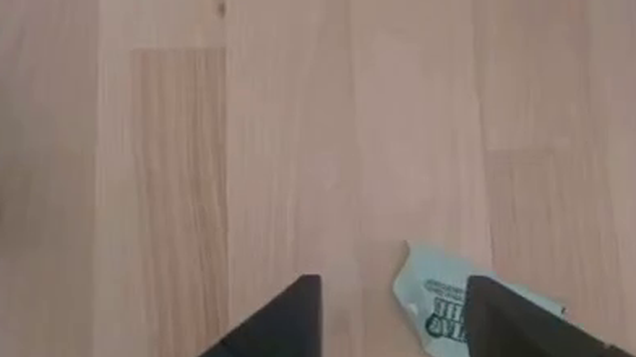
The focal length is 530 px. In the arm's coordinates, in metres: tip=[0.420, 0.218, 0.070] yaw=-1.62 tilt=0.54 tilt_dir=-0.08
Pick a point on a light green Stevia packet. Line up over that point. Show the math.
Light green Stevia packet: pixel (429, 288)
Spot straight below the gripper: (366, 304)
Gap right in the picture ≈ 0.022 m
Gap up in the picture ≈ 0.005 m
Picture right, in the arm's axes = (cos(yaw), sin(yaw)) = (cos(-1.62), sin(-1.62)) = (-0.049, -0.999)
Picture up, in the arm's axes = (-sin(yaw), cos(yaw)) = (0.999, -0.049)
Move = gap right × picture right + gap up × picture up = 0.022 × (-0.049, -0.999) + 0.005 × (0.999, -0.049) = (0.004, -0.022) m
Target = tip + move = (0.420, 0.218) + (0.004, -0.022) = (0.424, 0.196) m
Length of the move = √(0.004² + (-0.022)²) = 0.022 m
Lined up to begin with (within 0.02 m)? 0.022 ≥ 0.02, so no
